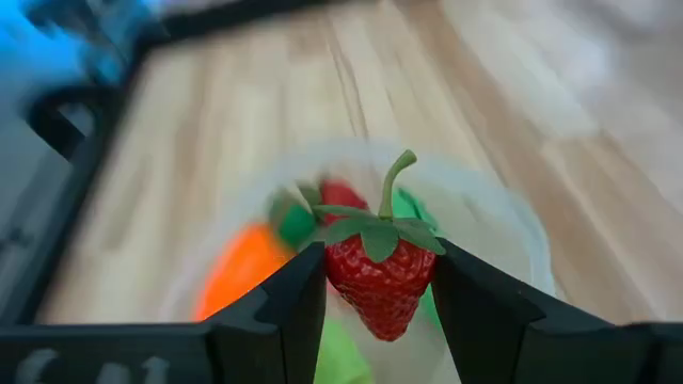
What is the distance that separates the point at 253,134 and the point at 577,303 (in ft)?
0.869

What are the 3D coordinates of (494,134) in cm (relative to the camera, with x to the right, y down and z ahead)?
(10.9, -4.5, 25.2)

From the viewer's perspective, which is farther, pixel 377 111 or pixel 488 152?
pixel 377 111

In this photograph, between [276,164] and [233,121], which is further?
[233,121]

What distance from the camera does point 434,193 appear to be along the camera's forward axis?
23.2 cm

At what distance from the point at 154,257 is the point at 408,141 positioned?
0.206 metres

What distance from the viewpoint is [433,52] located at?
328 millimetres

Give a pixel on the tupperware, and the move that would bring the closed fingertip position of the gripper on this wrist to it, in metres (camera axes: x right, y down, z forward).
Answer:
[514,219], offset (0.093, -0.005, 0.100)

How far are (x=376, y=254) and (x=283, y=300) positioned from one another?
32 mm

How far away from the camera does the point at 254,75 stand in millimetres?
369

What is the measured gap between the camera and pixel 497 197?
220mm

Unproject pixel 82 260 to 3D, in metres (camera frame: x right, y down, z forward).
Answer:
(-0.200, 0.049, 0.260)

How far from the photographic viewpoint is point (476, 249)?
0.203 m

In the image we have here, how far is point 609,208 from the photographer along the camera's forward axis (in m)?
0.200

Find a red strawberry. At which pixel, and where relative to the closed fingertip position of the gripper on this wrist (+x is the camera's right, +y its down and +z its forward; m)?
[381,286], offset (0.000, 0.005, -0.018)

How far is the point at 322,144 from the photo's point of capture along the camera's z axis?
0.283 m

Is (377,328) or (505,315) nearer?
(505,315)

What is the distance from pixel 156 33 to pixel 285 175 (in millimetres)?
330

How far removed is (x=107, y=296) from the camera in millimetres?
236
